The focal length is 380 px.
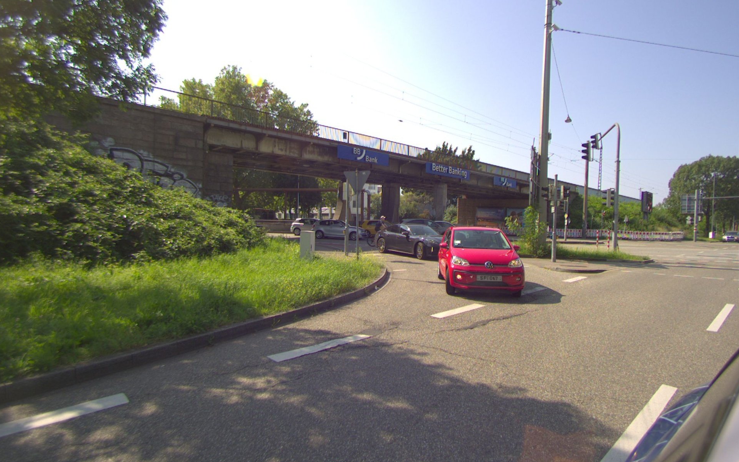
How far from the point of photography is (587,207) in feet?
155

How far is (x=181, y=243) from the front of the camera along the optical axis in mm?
9549

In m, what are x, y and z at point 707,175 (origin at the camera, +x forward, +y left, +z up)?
(60.58, -52.91, 8.29)

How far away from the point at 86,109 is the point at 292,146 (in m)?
19.5

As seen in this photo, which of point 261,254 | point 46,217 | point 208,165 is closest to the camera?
point 46,217

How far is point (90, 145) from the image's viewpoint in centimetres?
1506

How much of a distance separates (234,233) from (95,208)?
4.00m

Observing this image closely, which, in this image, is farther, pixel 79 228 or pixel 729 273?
pixel 729 273

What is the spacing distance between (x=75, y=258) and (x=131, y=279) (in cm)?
222

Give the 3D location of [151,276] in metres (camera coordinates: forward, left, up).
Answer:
(7.21, 4.13, -0.82)

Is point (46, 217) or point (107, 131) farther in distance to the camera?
point (107, 131)

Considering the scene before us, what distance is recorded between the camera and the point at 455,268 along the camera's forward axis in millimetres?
8155

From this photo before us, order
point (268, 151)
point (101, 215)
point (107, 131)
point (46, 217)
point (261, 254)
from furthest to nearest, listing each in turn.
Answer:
point (268, 151)
point (107, 131)
point (261, 254)
point (101, 215)
point (46, 217)

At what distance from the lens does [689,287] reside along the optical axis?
945 centimetres

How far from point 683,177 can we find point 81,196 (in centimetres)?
7890

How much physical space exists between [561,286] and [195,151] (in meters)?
18.2

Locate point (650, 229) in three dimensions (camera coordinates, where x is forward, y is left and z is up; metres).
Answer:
(46.80, -34.03, 0.18)

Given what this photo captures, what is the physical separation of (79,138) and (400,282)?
1605 cm

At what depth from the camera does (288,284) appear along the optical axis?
6793mm

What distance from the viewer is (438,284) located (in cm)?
964

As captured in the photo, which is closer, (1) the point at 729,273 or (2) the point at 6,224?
(2) the point at 6,224

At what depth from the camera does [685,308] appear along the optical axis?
703 cm

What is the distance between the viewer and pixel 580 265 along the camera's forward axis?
13.0 meters
